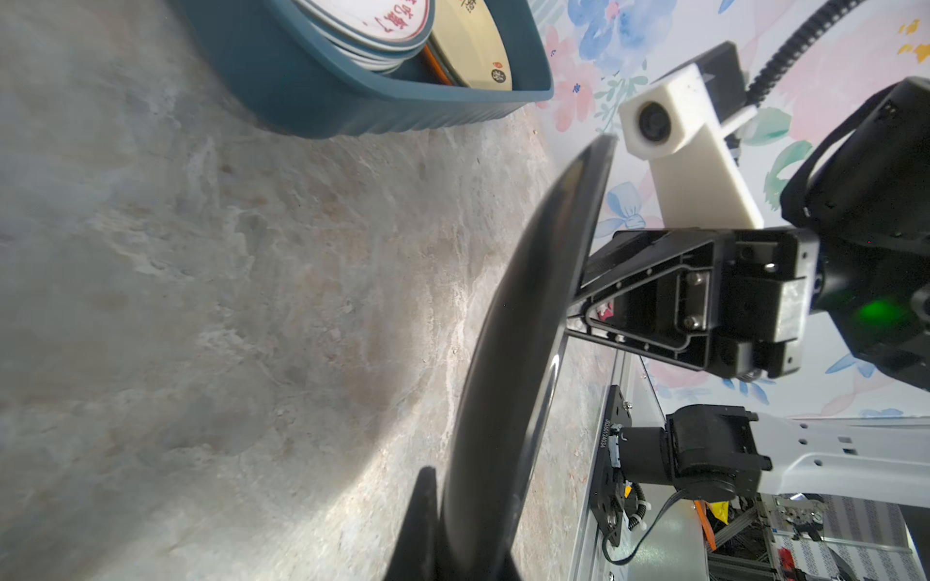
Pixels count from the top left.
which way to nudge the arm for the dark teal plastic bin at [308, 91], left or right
Left
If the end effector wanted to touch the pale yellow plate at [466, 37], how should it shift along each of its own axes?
1 centimetre right, 16 centimetres up, 36 centimetres forward
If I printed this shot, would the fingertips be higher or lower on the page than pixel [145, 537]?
Higher
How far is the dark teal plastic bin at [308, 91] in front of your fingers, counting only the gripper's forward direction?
About 10 centimetres
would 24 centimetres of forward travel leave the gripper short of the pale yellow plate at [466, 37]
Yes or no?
Yes
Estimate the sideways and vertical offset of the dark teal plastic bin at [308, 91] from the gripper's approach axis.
6 centimetres left, 10 centimetres up
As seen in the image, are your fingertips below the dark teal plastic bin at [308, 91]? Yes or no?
Yes
